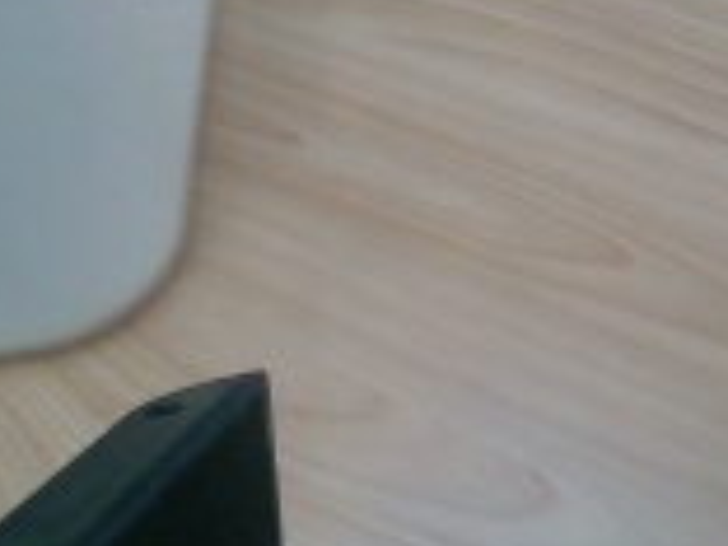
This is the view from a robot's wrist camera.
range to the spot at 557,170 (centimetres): 25.4
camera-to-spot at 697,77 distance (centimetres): 26.9
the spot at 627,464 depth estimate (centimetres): 19.3
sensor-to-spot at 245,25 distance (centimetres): 32.4
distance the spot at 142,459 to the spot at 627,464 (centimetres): 13.3
